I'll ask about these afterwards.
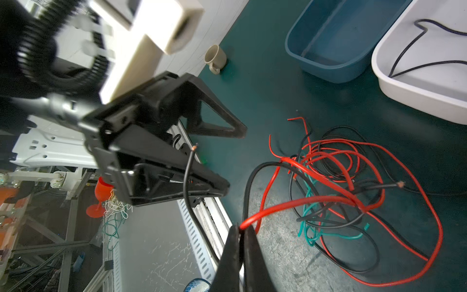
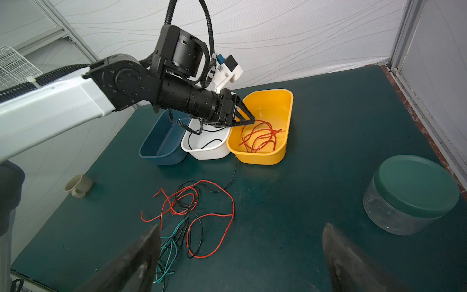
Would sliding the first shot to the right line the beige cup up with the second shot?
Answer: no
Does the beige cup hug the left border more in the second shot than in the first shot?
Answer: yes
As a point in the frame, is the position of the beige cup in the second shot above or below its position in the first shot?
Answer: below
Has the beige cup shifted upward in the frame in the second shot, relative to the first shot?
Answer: no
